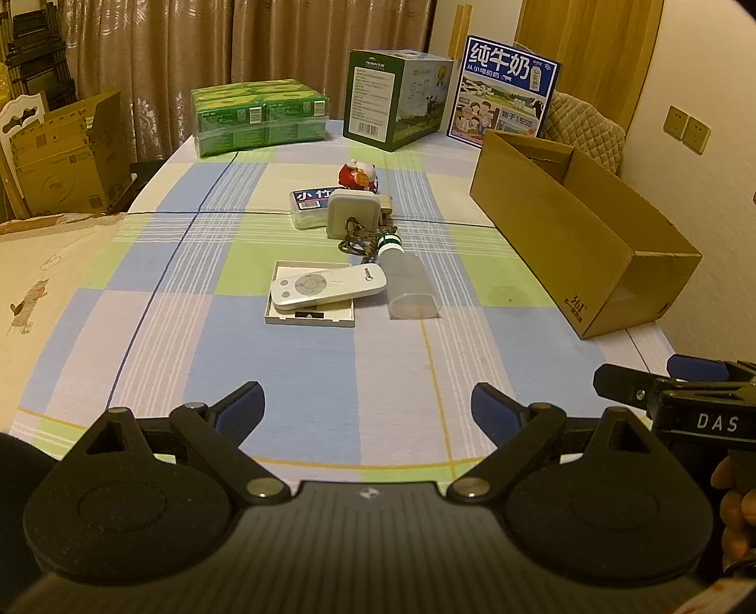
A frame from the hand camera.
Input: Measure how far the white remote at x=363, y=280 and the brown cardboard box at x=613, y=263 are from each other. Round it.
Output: 27 cm.
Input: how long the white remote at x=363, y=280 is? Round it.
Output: 12 cm.
